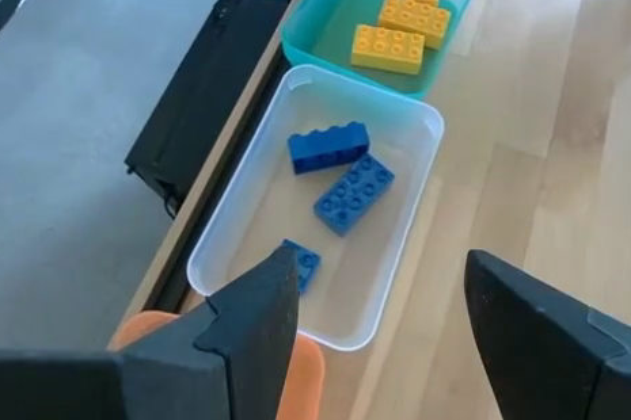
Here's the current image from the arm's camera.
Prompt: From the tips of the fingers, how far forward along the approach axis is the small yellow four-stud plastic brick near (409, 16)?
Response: 34.5 cm

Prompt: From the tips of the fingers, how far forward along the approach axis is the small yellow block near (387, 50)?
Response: 32.9 cm

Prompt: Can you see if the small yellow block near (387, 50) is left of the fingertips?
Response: no

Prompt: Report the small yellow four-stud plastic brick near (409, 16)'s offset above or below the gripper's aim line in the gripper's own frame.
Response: 7.1 cm up

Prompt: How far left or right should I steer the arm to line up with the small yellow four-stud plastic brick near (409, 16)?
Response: 4.9 cm to the right

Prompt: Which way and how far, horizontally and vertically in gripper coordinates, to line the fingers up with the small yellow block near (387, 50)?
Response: 2.8 cm to the right, 4.1 cm up

